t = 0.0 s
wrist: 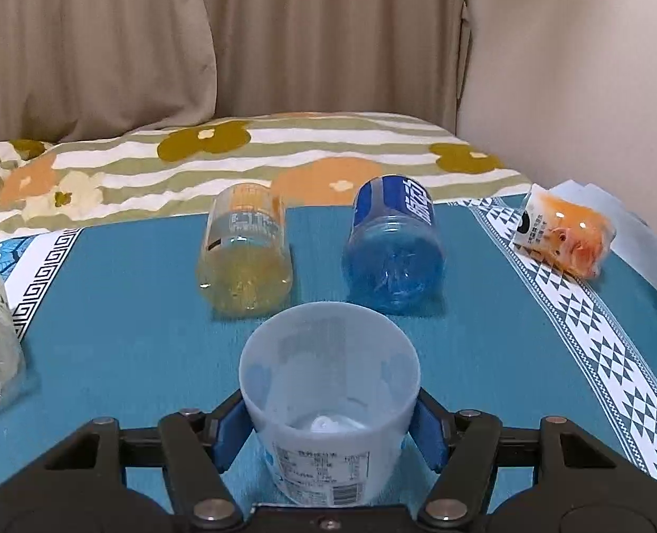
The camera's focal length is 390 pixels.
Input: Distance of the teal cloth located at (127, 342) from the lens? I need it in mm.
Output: About 227 millimeters.
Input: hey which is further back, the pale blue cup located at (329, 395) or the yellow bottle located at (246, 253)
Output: The yellow bottle.
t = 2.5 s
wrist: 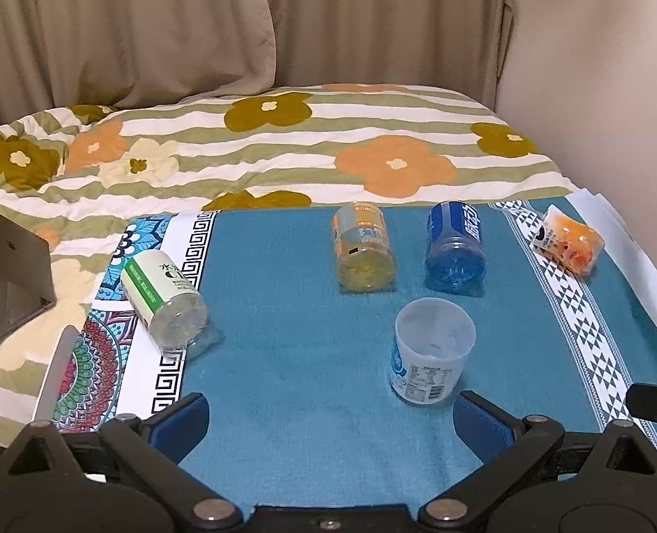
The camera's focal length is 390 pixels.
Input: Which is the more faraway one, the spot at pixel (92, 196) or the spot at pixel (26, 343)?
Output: The spot at pixel (92, 196).
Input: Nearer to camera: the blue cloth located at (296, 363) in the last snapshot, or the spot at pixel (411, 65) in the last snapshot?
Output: The blue cloth located at (296, 363) in the last snapshot.
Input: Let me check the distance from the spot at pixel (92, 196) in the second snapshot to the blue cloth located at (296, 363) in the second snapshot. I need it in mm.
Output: About 816 millimeters.
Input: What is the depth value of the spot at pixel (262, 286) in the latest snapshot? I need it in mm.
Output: About 412 millimeters.
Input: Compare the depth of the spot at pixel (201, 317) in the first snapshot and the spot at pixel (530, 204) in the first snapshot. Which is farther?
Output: The spot at pixel (530, 204) in the first snapshot.
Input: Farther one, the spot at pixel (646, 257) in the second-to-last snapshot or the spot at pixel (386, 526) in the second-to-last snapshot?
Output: The spot at pixel (646, 257) in the second-to-last snapshot.
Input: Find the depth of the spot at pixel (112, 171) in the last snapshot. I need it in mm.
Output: About 959 millimeters.
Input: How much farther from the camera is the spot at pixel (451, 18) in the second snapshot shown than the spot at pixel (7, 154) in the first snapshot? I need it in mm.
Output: 211 millimeters.
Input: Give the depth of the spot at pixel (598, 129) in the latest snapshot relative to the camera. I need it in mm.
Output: About 867 millimeters.
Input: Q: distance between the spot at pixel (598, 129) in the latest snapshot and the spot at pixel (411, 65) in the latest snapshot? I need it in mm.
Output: About 771 millimeters.
